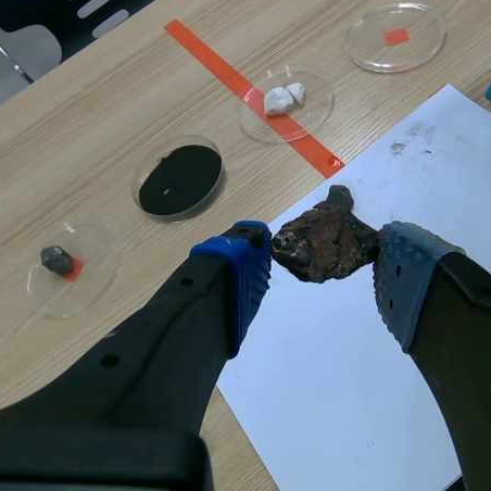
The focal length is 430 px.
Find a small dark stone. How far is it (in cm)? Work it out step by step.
Pixel: (55, 257)
Endpoints: (45, 248), (68, 272)
Span in pixels = √((68 - 45)² + (272 - 248)²) = 33 px
Physical span ≈ 3.0 cm
Depth = focal length · physical span / span in pixels = 430 · 3.0 / 33 = 39.1 cm
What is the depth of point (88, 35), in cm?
108.9
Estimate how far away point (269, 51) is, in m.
0.454
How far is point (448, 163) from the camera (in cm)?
33.7
